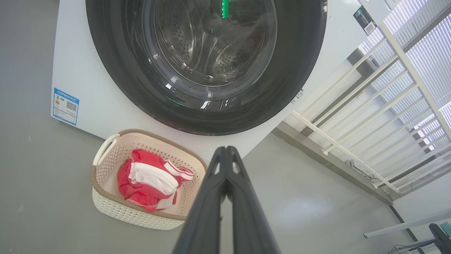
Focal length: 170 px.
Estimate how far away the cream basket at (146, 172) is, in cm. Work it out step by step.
Real span ≈ 25.2 cm
Endpoints: (126, 221), (161, 137)
Apparent span = √((161 − 126)² + (221 − 137)²) = 91 px
Depth = focal length × real span ÷ apparent span = 170 × 25.2 ÷ 91 = 47.1 cm
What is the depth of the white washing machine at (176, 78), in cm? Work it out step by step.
Real span ≈ 72.4 cm
Endpoints: (52, 78), (325, 78)
Apparent span = 325 − 52 = 273 px
Depth = focal length × real span ÷ apparent span = 170 × 72.4 ÷ 273 = 45.1 cm
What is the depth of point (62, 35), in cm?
36.9
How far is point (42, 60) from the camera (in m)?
0.643
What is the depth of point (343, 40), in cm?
39.5
